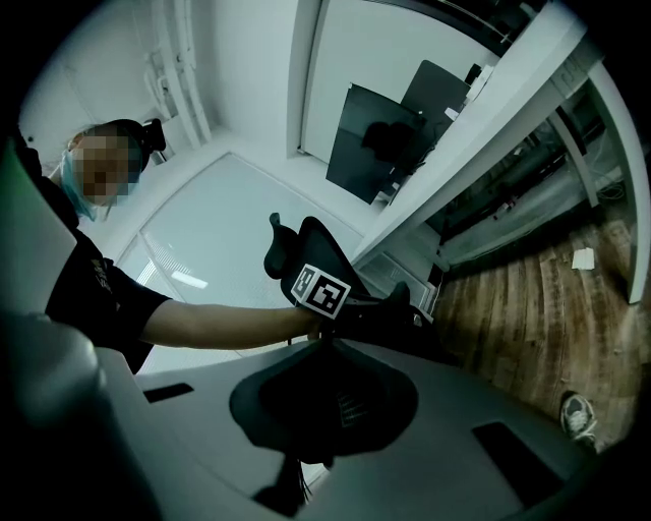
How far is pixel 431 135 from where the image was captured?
1.851ft

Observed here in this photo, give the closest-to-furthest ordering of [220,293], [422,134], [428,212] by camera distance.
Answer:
1. [428,212]
2. [422,134]
3. [220,293]

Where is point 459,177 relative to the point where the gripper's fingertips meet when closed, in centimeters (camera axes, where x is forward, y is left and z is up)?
(13.8, -29.3, 23.4)

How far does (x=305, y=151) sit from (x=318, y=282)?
1607 mm

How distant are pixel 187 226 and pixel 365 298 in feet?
4.787

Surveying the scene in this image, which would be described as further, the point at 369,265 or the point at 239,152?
the point at 239,152

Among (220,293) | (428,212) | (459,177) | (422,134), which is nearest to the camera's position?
(459,177)

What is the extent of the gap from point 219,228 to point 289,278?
0.800 meters

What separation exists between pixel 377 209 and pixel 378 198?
5.15 inches

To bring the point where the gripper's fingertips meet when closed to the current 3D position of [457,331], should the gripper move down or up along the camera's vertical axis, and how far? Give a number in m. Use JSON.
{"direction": "down", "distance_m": 0.378}

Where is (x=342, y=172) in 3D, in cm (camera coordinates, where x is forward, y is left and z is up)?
(92.7, -10.6, 58.8)

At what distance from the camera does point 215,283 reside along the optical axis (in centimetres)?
92.8

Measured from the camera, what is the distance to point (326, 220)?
47.90 inches

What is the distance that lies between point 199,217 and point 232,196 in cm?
32.7

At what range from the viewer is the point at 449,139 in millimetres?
360

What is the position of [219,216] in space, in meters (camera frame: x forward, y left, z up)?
(1.084, 0.872, 0.373)

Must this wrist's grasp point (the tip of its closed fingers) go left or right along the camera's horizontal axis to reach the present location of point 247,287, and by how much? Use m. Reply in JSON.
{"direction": "left", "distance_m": 0.519}

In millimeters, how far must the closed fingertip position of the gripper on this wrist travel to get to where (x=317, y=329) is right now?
208

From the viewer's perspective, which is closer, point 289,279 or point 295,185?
point 289,279

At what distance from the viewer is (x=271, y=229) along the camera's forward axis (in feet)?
3.671

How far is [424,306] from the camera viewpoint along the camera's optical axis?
3.758 ft

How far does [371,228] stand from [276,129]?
4.100 feet

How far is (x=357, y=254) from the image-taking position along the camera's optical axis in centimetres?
80.6

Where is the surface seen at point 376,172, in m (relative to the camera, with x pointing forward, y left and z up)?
(0.802, -0.296, 0.522)

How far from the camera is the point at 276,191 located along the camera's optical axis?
1.236m

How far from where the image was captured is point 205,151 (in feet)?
4.202
